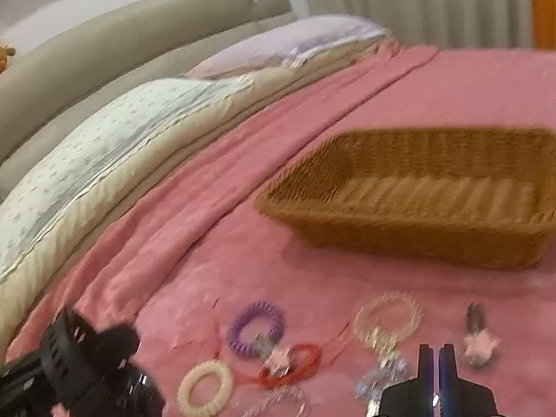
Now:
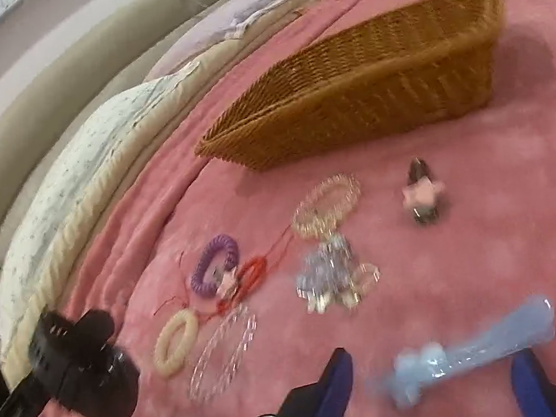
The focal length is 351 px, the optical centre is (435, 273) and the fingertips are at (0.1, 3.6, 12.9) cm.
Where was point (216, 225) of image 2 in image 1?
[257, 283]
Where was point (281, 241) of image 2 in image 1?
[338, 338]
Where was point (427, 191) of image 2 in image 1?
[485, 345]
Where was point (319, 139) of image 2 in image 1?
[379, 245]
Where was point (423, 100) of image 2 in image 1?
[488, 252]
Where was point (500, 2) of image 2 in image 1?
out of view
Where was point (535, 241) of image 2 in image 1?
out of view
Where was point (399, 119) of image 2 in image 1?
[460, 257]
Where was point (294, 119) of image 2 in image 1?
[366, 228]
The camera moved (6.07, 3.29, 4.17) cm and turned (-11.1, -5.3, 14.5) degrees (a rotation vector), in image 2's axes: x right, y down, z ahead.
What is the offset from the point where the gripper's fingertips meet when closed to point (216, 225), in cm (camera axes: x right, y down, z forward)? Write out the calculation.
In image 1: (257, 283)
Lens distortion: too large to triangulate
Depth ≈ 27.2 cm
Right of the camera ≈ -20.1 cm
Down from the camera ≈ -4.4 cm
From the fingertips = (right, down, depth) - fingertips = (-20.1, -4.4, 27.2) - (0.1, 3.6, 12.9) = (-20.2, -8.0, 14.3) cm
Is that point where the fingertips would close? no
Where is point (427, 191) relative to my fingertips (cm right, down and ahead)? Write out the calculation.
In image 1: (485, 345)
Lens distortion: small
Without the rotation = (485, 345) rotated by (11.1, 5.3, -14.5) degrees = (525, 259)
Disparity in x = 525 - 427 = 98 px
Pixels from centre = 525 - 435 = 90 px
Depth = (focal length * move right - pixels from centre * move ahead) / disparity = (351 * 6.07 - 90 * 4.17) / 98 = (2130.57 - 375.3) / 98 = 1755.27 / 98 = 17.9 cm
Right of the camera = (x - centre x) * depth / focal length = (427 - 435) * 17.9 / 351 = -0.4 cm
Down from the camera = (y - centre y) * depth / focal length = (191 - 273) * 17.9 / 351 = -4.2 cm
From the fingertips = (right, down, depth) - fingertips = (-0.4, -4.2, 17.9) - (0.1, 3.6, 12.9) = (-0.5, -7.8, 5.0) cm
Is that point where the fingertips would close? no
